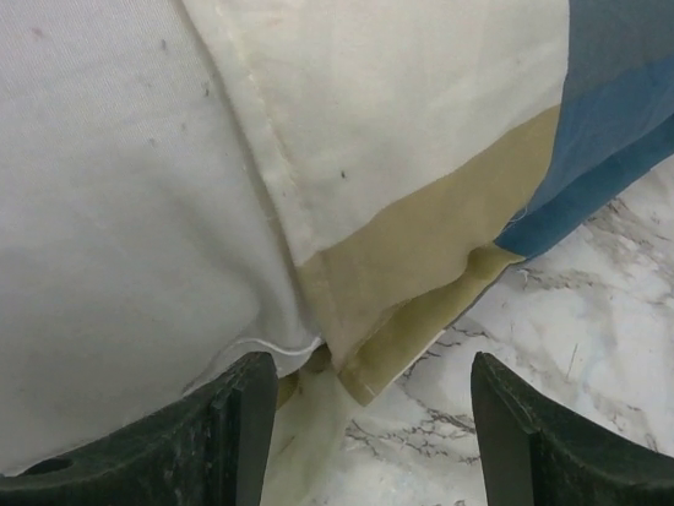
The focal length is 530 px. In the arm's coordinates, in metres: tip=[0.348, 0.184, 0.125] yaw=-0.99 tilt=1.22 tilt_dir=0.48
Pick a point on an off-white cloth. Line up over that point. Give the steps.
Off-white cloth: at (79, 262)
Spot straight below the gripper: (319, 410)
Error right in the picture ≈ -0.069 m
Error up in the picture ≈ 0.011 m
Picture right, in the arm's axes = (cos(yaw), sin(yaw)) = (cos(-0.99), sin(-0.99)) = (0.549, -0.836)
Picture up, in the arm's axes = (-sin(yaw), cos(yaw)) = (0.836, 0.549)
Move = error right * picture right + error up * picture up = -0.069 * (0.549, -0.836) + 0.011 * (0.836, 0.549) = (-0.029, 0.064) m
Target = tip + move = (0.348, 0.184) + (-0.029, 0.064) = (0.319, 0.248) m
Length of the move = sqrt((-0.029)^2 + 0.064^2) = 0.070 m
Lined up already (within 0.02 m)? 0.070 >= 0.02, so no
